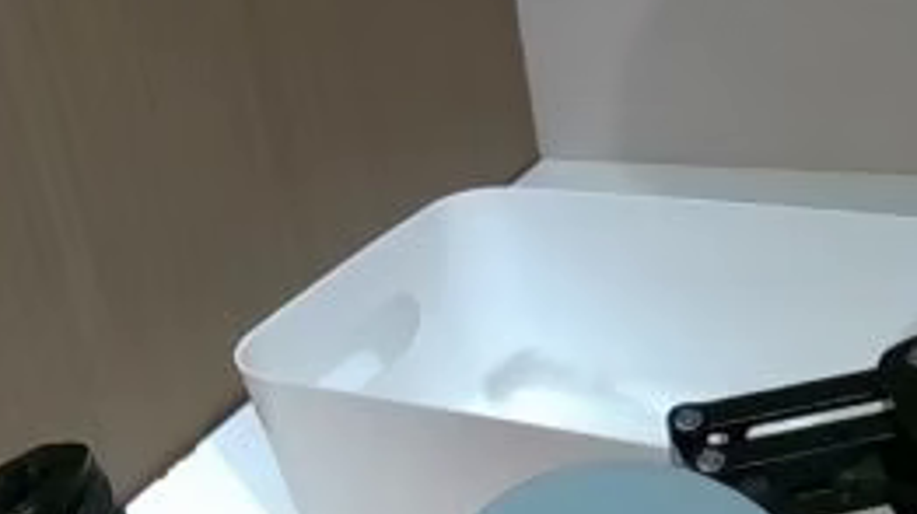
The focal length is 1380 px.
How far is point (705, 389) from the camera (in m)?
0.690
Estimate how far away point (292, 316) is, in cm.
59.4
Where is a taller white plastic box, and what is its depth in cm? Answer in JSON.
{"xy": [526, 330], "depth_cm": 72.1}
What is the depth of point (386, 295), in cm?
65.8
